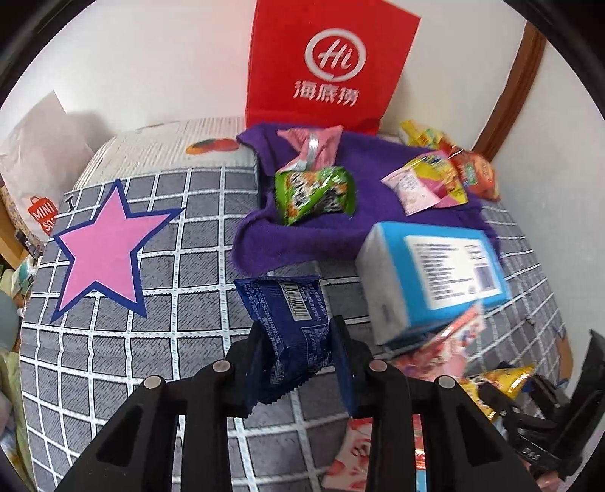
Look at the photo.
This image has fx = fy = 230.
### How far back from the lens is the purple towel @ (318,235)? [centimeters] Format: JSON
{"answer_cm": 18.8}

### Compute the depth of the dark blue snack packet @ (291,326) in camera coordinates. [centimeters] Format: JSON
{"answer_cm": 10.5}

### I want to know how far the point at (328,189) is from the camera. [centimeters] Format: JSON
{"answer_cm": 20.1}

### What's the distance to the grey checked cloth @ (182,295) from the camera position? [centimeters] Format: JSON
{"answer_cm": 17.6}

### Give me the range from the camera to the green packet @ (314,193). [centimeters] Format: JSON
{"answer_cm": 20.2}

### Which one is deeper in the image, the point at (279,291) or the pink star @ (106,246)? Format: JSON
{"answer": "pink star @ (106,246)"}

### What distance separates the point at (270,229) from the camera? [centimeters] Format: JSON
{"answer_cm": 17.9}

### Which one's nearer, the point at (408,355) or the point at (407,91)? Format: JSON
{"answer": "point at (408,355)"}

